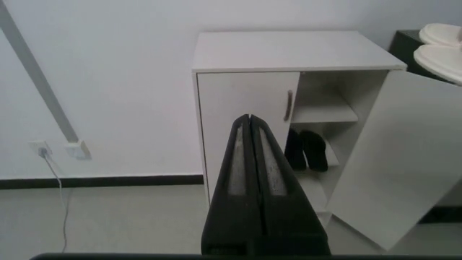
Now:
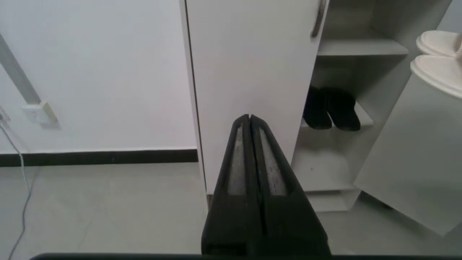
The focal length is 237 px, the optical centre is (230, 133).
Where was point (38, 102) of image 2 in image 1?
[76, 140]
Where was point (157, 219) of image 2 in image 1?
[171, 233]
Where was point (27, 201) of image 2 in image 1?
[66, 217]
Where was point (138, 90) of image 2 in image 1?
[156, 132]
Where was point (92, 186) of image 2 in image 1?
[117, 205]
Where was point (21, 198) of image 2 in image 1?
[60, 215]
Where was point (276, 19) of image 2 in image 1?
[260, 112]
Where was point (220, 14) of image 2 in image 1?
[222, 111]
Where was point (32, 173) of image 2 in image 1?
[67, 193]
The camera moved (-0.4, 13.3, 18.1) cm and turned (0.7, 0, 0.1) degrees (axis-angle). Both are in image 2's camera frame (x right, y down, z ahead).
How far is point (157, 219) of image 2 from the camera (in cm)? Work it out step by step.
In image 1: (171, 233)
Lens distortion: small
With the camera's turn undone = (171, 233) rotated by (-0.7, 0, -0.1) degrees = (171, 237)
Shift in y = 237 - 219 = 18 px
Pixels from centre = 237 - 133 = 104 px
Depth = (focal length * move down - pixels from centre * move ahead) / shift = (237 * 13.3 - 104 * 18.1) / 18 = (3152.1 - 1882.4) / 18 = 1269.7 / 18 = 70.5 cm
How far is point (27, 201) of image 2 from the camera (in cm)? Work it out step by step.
In image 1: (66, 217)
Lens distortion: small
With the camera's turn undone = (66, 217) rotated by (-0.7, 0, -0.1) degrees = (65, 221)
Shift in x = 65 - 27 = 38 px
Pixels from centre = 65 - 230 = -165 px
Depth = (focal length * move right - pixels from centre * move ahead) / shift = (237 * (-0.4) - (-165) * 18.1) / 38 = (-94.8 - (-2986.5)) / 38 = 2891.7 / 38 = 76.1 cm
